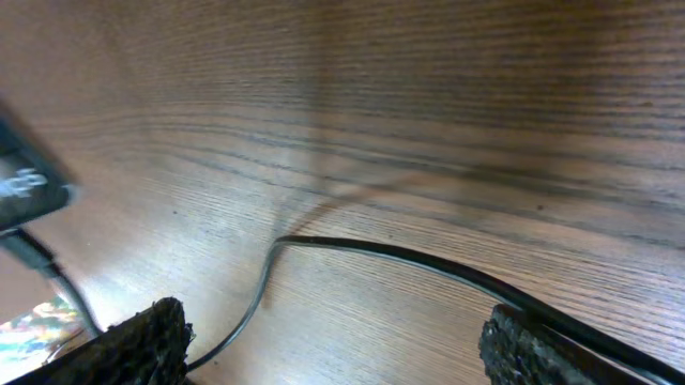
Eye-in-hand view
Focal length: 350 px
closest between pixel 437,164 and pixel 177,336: pixel 177,336
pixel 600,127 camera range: 87 millimeters
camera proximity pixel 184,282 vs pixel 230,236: pixel 230,236
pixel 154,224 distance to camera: 278 millimeters
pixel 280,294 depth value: 213 millimeters
